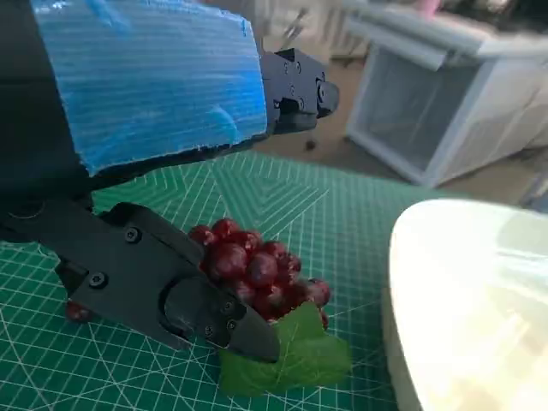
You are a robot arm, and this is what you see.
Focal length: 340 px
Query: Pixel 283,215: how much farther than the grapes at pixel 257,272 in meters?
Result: About 0.130 m.
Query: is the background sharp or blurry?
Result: blurry
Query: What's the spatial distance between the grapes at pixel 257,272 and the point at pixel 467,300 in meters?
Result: About 0.185 m.
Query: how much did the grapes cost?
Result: Can't tell the price from a photo.
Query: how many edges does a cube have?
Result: 12
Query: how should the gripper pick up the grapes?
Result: gently, with a light grip
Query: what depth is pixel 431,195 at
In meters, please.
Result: About 0.384 m.
